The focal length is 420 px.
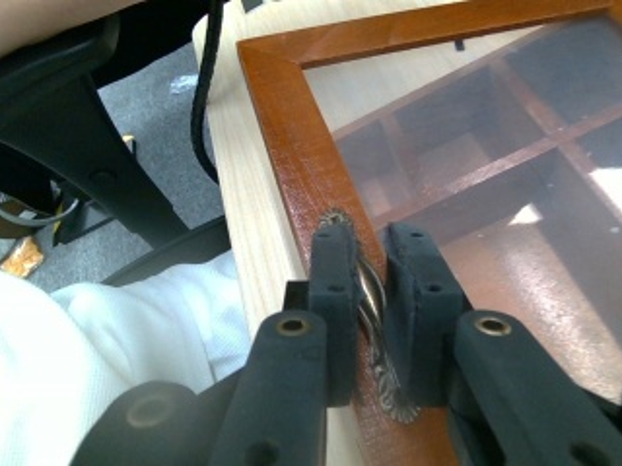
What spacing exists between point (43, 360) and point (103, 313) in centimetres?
6.1

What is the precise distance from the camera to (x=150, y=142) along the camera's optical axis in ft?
5.437

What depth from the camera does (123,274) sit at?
0.554 meters

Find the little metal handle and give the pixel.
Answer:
(370, 299)

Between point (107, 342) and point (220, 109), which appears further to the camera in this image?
point (220, 109)

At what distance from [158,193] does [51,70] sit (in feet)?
0.690

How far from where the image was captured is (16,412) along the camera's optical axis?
0.922 feet

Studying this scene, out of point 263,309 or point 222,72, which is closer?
point 263,309

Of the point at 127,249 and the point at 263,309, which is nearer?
the point at 263,309

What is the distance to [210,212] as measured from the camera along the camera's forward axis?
4.554 ft

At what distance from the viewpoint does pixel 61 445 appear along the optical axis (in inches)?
10.86

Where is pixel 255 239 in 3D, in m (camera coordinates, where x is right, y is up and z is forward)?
(-0.039, -0.005, 0.301)

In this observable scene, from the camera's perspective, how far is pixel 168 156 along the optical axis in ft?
5.200

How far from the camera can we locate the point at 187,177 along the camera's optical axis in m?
1.500

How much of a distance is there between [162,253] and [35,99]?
0.234 metres

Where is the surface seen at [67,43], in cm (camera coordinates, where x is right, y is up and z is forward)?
(-18.5, 14.4, 32.7)

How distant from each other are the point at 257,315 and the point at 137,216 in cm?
32.5

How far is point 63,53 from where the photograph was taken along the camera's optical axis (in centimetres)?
32.5
